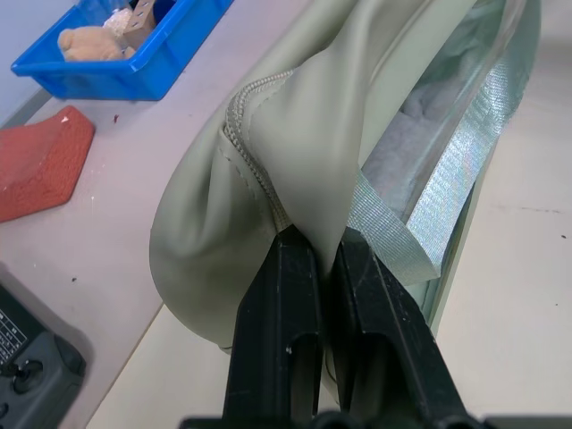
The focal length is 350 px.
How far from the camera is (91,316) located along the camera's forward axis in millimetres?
279

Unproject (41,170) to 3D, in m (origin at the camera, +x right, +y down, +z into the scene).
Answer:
(-0.245, -0.046, 0.351)

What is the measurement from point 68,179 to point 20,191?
0.04m

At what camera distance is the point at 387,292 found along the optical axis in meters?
0.07

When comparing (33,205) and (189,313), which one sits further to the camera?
(33,205)

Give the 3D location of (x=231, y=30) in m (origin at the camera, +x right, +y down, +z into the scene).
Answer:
(-0.071, -0.246, 0.466)

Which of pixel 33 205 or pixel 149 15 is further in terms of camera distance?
pixel 149 15

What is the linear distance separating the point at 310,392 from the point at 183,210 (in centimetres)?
5.6

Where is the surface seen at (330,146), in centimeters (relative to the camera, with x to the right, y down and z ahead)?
(0.9, -1.4, 7.1)

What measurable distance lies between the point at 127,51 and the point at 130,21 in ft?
0.19

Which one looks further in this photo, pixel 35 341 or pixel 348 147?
pixel 35 341

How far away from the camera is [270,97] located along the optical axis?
0.08m

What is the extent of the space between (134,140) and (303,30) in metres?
0.35

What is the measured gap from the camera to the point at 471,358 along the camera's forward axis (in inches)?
7.17

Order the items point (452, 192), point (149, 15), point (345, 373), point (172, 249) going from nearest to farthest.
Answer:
point (345, 373) < point (172, 249) < point (452, 192) < point (149, 15)

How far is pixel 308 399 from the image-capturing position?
0.06 m

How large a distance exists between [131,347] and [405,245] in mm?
222

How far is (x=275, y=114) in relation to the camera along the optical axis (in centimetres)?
7.9

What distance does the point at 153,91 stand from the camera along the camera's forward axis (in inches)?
16.23

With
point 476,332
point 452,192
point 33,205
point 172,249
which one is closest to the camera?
point 172,249

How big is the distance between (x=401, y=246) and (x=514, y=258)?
13.7cm

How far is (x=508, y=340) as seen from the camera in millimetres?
182

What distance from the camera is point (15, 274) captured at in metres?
0.34
